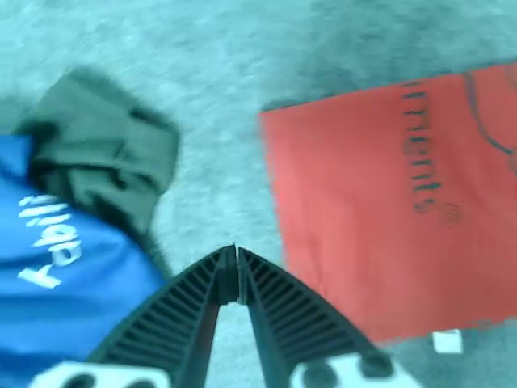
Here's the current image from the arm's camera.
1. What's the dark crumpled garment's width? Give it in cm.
8.5 centimetres.
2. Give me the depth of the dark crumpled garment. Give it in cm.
20.3 centimetres.
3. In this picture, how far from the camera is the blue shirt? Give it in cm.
19.4 centimetres.
